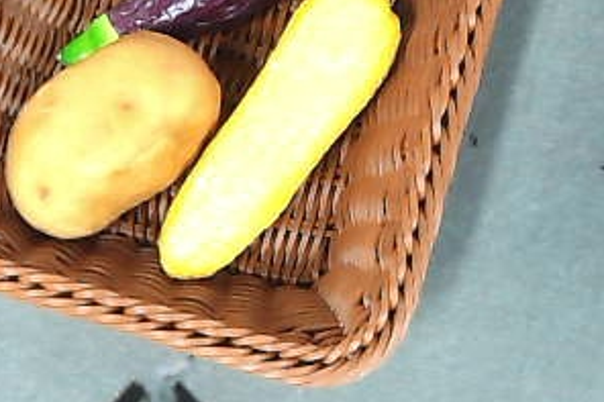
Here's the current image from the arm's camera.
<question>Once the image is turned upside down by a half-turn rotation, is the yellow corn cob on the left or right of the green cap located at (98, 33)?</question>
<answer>left</answer>
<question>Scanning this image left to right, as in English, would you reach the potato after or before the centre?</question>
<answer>before</answer>
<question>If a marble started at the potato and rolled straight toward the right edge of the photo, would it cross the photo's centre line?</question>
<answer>yes</answer>
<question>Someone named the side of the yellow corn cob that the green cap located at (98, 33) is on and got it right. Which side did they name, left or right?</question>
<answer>left</answer>
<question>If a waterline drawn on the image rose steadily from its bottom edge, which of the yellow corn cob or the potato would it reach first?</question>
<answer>the potato</answer>
